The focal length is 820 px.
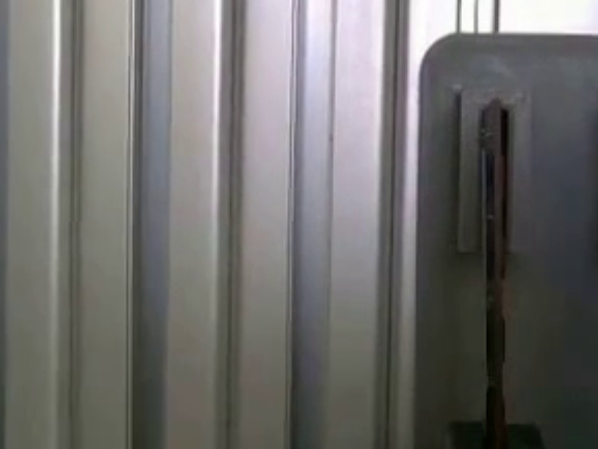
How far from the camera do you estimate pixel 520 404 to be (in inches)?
7.48

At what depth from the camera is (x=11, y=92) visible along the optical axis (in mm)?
212

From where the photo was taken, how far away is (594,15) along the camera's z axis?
0.612 ft

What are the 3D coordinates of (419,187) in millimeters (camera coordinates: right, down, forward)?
(29, -9, 194)

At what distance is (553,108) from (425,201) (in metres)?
0.037

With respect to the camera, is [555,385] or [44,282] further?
[44,282]

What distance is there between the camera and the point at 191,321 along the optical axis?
20.9 cm

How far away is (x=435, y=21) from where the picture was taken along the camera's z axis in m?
0.193

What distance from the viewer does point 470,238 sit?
186mm

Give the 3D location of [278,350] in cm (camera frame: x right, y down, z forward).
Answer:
(-0.4, 3.1, 20.5)

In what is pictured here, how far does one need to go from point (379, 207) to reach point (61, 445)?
0.325 feet

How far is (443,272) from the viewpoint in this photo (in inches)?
7.59

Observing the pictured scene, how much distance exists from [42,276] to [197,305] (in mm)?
39

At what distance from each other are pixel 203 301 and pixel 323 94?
5.9cm

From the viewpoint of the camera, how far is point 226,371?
20.9 cm

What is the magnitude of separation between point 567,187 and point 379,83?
51 millimetres

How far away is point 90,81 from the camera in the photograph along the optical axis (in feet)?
0.684

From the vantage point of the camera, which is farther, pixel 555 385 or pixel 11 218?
pixel 11 218

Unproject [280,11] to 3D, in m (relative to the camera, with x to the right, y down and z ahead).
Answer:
(-0.004, -0.052, 0.200)
